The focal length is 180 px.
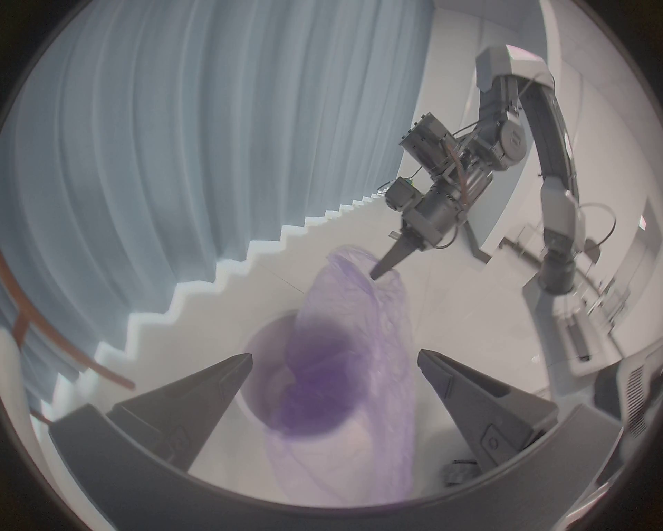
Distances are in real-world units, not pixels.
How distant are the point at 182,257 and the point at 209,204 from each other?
7.70 inches

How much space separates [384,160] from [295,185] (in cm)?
110.8

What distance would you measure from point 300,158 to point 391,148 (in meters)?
1.198

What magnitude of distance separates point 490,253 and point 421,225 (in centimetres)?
150.2

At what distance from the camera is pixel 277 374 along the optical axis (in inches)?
14.95

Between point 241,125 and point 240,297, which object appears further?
point 240,297

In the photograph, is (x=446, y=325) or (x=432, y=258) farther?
(x=432, y=258)

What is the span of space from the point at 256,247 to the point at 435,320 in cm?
86.2

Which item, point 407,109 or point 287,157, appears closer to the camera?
point 287,157

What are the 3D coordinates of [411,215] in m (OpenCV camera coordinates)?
(0.093, -0.058, 0.191)

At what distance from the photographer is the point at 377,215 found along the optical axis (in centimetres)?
135.4

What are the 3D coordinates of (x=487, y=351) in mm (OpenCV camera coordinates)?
(689, 375, 583)

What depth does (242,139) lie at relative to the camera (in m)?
0.446

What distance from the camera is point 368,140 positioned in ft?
3.531

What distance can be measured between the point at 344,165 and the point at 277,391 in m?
1.142

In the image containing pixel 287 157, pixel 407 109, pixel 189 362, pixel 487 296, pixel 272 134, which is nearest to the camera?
pixel 189 362

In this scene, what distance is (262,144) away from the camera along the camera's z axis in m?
0.529

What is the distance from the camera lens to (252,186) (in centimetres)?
61.1

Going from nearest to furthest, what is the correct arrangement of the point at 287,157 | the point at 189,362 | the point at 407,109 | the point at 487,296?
the point at 189,362
the point at 287,157
the point at 487,296
the point at 407,109

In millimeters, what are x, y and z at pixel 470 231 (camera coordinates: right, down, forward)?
(1425, -359, 1536)

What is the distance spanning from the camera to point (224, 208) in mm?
529

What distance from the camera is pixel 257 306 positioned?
575 millimetres

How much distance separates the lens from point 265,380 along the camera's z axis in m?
0.344
